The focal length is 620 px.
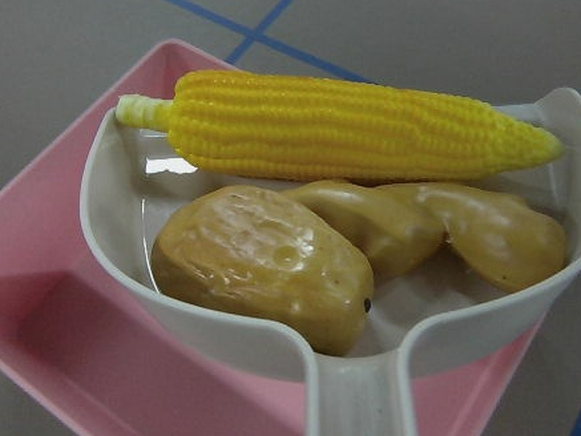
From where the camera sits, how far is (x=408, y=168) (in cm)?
23.7

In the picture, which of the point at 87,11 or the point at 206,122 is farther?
the point at 87,11

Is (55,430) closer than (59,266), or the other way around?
(55,430)

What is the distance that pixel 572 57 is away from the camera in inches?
21.05

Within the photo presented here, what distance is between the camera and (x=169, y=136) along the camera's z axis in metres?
0.249

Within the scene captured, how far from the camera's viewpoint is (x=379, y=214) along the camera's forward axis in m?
0.228

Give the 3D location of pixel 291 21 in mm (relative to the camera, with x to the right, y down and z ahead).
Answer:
(1, -191, 596)

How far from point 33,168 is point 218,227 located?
244mm

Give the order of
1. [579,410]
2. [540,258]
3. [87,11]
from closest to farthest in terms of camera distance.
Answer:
[540,258] → [579,410] → [87,11]

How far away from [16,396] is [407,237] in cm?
34.2

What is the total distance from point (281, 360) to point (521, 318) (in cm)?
7.8

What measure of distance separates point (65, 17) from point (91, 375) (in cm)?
37.7

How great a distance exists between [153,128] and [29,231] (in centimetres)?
23.1

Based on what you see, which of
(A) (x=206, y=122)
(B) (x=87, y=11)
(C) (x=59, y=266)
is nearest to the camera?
(A) (x=206, y=122)

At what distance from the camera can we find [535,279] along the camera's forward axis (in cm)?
21.8

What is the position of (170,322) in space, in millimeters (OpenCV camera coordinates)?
(-38, 33, 198)

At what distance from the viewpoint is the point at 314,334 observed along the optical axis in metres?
0.205

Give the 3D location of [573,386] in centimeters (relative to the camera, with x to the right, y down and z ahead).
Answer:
(18.6, 11.1, 40.2)

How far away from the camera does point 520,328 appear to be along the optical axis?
201mm

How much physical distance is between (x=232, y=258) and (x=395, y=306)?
0.063m

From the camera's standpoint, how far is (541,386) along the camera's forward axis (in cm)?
40.4

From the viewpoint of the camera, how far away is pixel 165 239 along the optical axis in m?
0.229

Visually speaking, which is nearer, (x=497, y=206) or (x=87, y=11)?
(x=497, y=206)
